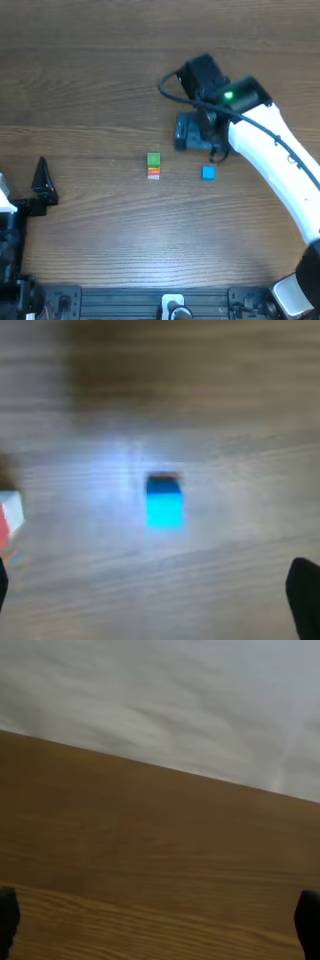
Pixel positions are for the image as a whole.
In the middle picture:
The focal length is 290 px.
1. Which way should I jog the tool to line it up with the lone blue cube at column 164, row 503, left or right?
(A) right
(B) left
A
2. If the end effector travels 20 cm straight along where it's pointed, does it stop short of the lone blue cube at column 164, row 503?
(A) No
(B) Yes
A
